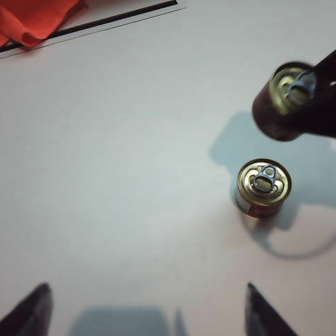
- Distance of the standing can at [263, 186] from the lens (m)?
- It's roughly 0.294m from the lens.
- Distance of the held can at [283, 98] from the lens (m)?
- It's roughly 0.238m from the lens.
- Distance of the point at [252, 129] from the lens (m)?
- It's roughly 0.399m from the lens.
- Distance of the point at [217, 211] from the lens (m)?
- It's roughly 0.350m from the lens.
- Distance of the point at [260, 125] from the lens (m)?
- It's roughly 0.262m from the lens.
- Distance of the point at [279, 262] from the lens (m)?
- It's roughly 0.317m from the lens.
